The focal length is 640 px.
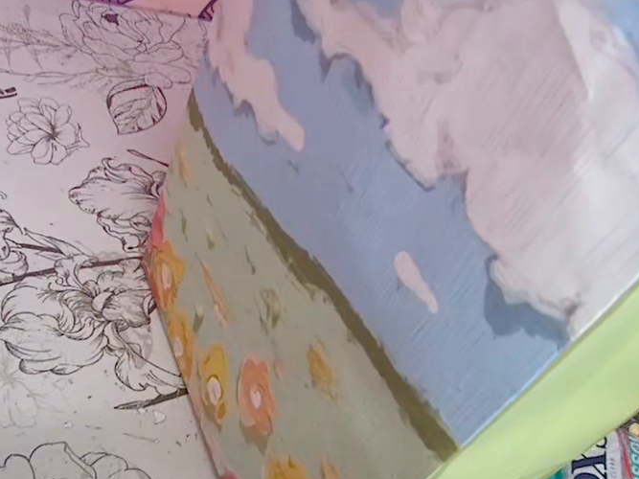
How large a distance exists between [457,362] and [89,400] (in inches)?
8.62

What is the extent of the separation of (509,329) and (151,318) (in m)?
0.254

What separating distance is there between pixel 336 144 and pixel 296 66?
0.113ft

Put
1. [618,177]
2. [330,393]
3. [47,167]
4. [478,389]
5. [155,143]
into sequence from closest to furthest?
1. [618,177]
2. [478,389]
3. [330,393]
4. [47,167]
5. [155,143]

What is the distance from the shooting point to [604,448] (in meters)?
0.403

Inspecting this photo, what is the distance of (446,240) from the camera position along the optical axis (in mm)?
187

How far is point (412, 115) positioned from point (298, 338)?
10.0 centimetres

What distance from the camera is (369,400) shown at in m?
0.221

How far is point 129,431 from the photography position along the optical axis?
326mm

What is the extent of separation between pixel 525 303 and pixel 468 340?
0.021 m

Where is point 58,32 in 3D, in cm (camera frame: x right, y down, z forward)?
(-21.2, -15.5, 51.4)

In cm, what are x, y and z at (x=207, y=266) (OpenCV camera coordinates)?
(-5.8, 1.4, 31.9)

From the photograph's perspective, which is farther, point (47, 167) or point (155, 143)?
point (155, 143)

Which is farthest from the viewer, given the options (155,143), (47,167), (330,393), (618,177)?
(155,143)

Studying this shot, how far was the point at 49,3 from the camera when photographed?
535mm

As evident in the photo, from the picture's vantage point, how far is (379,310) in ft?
0.699

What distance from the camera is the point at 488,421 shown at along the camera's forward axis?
0.593ft

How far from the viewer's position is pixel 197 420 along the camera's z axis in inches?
13.60

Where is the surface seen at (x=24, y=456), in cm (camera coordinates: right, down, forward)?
(-14.5, 10.0, 29.7)

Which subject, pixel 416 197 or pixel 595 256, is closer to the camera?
pixel 595 256

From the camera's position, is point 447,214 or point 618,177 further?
point 447,214

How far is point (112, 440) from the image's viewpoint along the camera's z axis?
12.59 inches

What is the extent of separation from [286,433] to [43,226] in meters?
0.216
